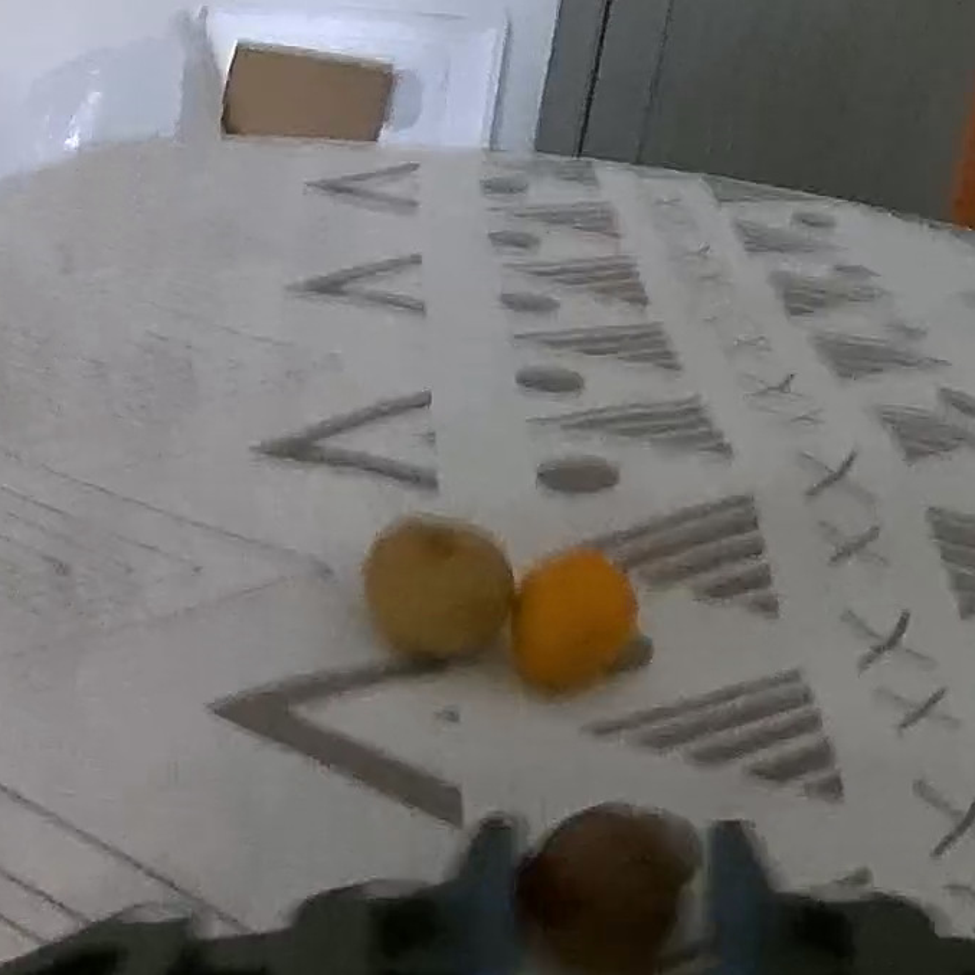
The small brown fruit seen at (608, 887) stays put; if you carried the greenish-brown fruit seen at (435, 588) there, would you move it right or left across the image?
right
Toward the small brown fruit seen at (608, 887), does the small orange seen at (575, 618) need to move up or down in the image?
down
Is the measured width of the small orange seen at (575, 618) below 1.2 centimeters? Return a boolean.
false
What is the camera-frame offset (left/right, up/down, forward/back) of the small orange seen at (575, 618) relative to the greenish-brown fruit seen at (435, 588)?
2.5 centimeters right, 0.6 centimeters down, 0.4 centimeters forward
